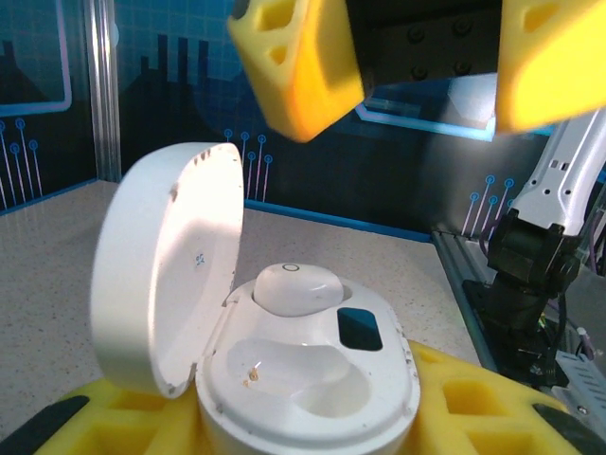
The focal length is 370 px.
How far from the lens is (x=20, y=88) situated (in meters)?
0.605

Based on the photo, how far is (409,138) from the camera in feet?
2.351

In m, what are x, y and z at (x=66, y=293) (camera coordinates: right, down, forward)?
(-0.271, 0.076, 0.419)

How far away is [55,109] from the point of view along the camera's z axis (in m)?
0.681

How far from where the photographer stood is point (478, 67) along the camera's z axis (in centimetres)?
13.7

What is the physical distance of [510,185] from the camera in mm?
714

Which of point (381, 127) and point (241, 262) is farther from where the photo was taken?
point (381, 127)

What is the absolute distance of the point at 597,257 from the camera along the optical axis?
2.210ft

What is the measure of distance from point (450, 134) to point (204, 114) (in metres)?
0.493

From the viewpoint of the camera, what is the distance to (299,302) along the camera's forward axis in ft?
0.259

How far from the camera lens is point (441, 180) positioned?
2.406ft

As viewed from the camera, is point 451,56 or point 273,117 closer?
point 273,117

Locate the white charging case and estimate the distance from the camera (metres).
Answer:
[312,389], 0.060 metres

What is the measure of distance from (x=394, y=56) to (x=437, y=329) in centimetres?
38.7

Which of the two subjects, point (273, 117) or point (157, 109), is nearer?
point (273, 117)

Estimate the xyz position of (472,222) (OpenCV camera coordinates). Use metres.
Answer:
(0.346, -0.009, 0.750)

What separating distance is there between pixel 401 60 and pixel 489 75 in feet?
2.051

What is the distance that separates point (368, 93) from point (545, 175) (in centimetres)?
34.0
